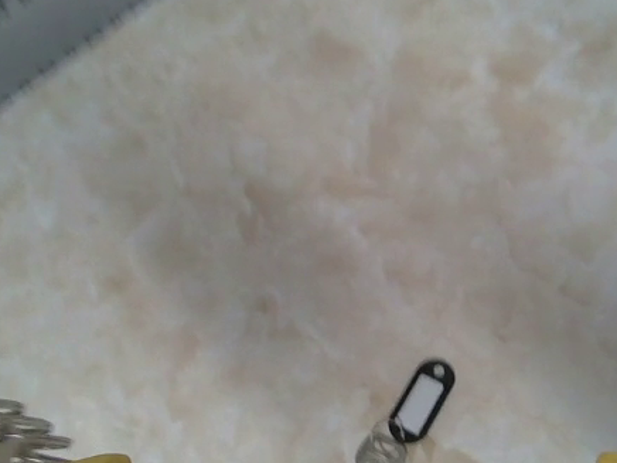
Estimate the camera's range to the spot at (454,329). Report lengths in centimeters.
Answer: 30.4 cm
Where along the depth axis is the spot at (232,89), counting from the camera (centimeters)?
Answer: 47.2 cm
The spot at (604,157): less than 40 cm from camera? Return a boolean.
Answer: True
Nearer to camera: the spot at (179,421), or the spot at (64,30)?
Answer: The spot at (179,421)
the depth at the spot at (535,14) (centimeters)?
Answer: 41.2 cm
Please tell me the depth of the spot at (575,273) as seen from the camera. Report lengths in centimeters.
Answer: 29.8 cm
